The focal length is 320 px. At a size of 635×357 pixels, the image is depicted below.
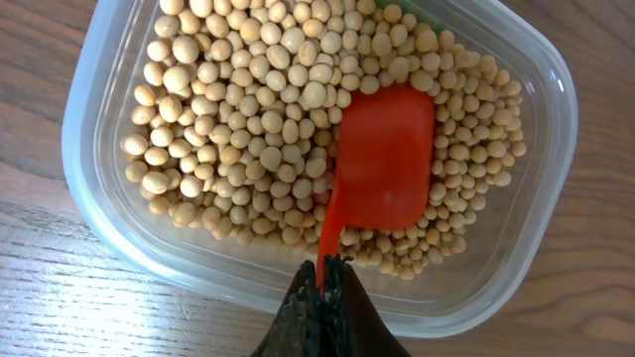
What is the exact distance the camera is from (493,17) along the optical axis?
11.2 centimetres

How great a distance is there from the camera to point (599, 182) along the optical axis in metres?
0.23

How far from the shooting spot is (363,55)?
0.362 ft

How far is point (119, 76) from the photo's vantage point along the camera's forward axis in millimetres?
88

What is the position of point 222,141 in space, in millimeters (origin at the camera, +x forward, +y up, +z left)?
(105, 12, 30)

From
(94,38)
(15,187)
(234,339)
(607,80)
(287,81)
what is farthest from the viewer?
(607,80)

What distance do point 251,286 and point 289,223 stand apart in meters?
0.02

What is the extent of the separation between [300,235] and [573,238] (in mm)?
234

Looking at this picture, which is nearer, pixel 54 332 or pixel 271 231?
pixel 271 231

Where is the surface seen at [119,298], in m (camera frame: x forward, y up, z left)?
(0.159, -0.061, 0.097)

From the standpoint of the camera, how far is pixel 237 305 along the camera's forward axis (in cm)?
17.6

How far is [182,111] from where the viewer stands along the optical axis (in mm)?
99

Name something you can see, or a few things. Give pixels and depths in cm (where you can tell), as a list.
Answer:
- beige beans (248, 118): 10.7 cm
- clear plastic tub (89, 178)
- red scoop (382, 158): 10.9 cm

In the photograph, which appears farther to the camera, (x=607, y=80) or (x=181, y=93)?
(x=607, y=80)

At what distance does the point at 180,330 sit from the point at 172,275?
0.10 m

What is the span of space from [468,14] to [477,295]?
4.19 inches

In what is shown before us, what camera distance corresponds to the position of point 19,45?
0.14m

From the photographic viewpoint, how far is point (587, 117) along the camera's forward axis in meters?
0.22
